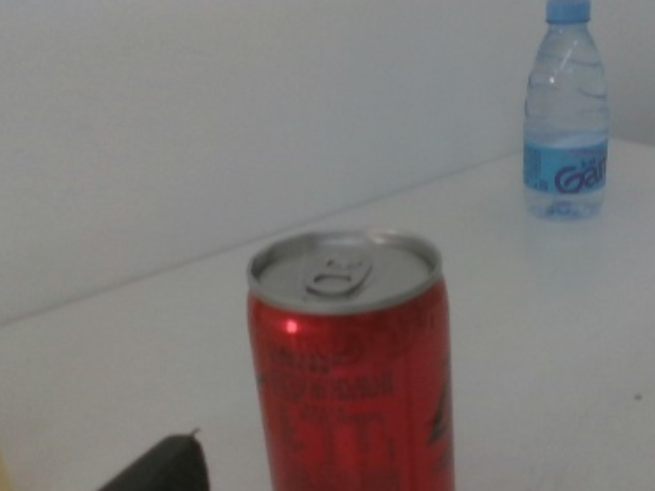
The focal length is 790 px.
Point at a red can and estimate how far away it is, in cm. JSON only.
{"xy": [346, 298], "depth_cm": 19.7}
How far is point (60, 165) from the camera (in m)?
0.521
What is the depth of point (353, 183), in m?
0.683
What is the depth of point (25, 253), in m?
0.526
